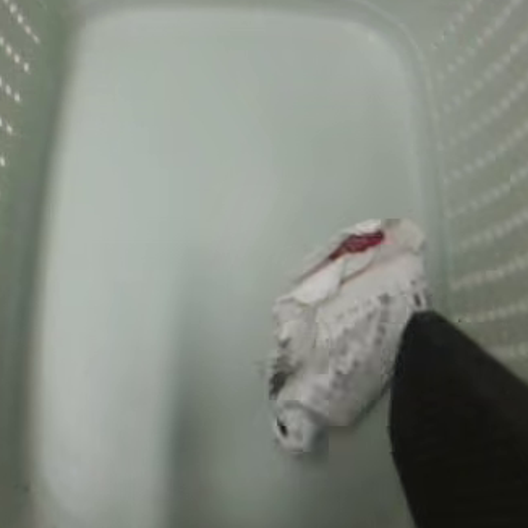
How far back from the lens is the waste paper located at (344, 332)? (Unit: meters) Reply in plain English. The distance from the camera to the waste paper located at (344, 332) is 0.217m.
Operator question: is the waste paper located at (344, 332) to the gripper's left in this view? No.
